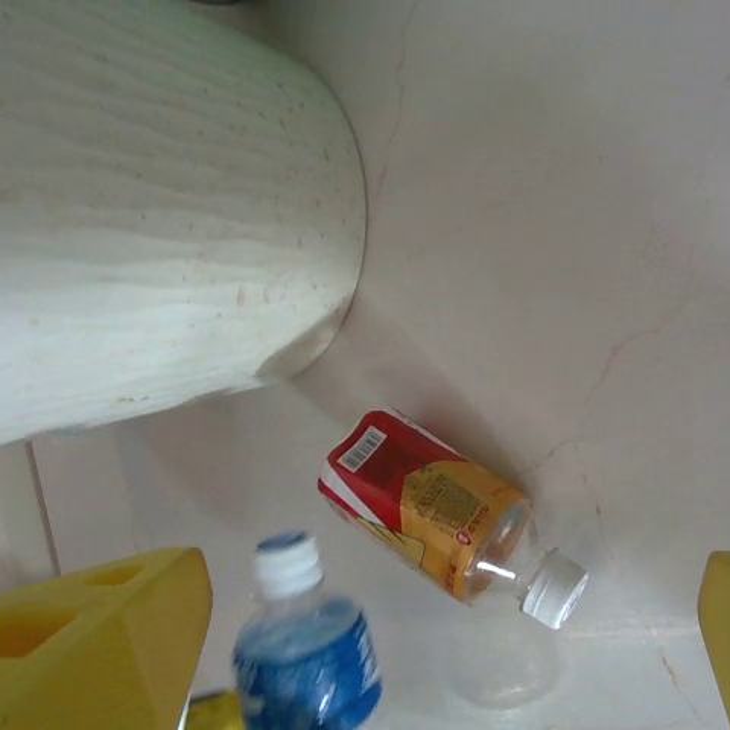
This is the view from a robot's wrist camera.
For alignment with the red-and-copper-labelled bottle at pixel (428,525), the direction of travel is left.
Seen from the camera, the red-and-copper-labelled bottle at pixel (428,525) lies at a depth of 27.1 centimeters.
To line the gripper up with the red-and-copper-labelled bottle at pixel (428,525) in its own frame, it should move 1.1 centimeters to the left and 11.4 centimeters down.
